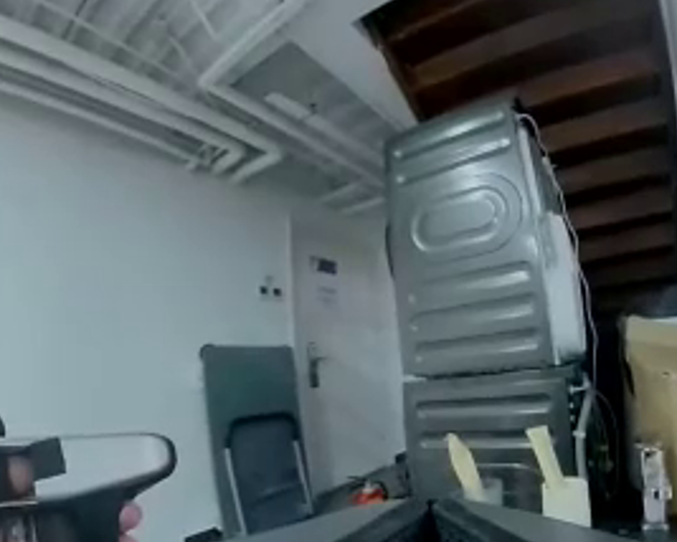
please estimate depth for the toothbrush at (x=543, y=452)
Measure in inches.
Approximately 23.2 inches
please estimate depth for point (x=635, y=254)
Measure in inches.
Approximately 76.8 inches
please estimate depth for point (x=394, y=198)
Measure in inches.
Approximately 49.5 inches
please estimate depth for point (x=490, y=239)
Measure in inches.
Approximately 40.1 inches
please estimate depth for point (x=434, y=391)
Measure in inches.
Approximately 41.6 inches
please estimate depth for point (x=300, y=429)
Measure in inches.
Approximately 90.0 inches
